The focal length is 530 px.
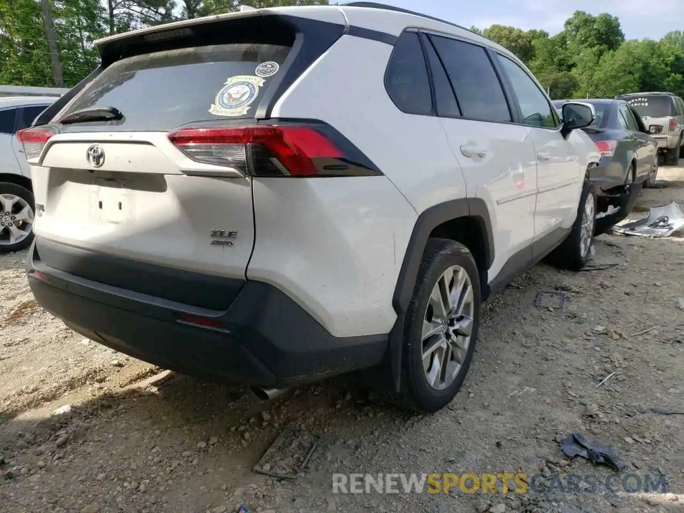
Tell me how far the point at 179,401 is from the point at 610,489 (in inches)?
82.4

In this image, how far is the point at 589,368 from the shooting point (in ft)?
10.4

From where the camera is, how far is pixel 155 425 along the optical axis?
2.63 m

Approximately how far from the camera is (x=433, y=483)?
224cm

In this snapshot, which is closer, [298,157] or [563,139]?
[298,157]

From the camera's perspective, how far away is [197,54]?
217cm

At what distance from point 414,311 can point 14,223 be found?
17.6 feet

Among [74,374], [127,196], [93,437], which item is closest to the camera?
[127,196]

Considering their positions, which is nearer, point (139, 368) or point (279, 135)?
point (279, 135)

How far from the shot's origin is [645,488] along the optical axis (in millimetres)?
2162

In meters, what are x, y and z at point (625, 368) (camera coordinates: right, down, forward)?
(1.68, 0.67, 3.14)

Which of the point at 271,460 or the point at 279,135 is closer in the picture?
the point at 279,135

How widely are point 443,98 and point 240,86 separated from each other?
1.15 meters

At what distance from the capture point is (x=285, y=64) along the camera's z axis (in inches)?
73.9

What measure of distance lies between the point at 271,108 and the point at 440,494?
1.66 metres

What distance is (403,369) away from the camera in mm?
2350

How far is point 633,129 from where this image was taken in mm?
7957

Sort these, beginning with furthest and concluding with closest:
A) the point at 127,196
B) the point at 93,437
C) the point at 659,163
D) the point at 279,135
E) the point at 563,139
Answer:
1. the point at 659,163
2. the point at 563,139
3. the point at 93,437
4. the point at 127,196
5. the point at 279,135

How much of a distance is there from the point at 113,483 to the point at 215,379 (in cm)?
73

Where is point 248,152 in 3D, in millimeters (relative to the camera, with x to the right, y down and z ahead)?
(-307, -341, 1735)

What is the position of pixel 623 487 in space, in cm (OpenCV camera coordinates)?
(115, 95, 217)

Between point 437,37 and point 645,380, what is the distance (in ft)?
7.29

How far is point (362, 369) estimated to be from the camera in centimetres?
225
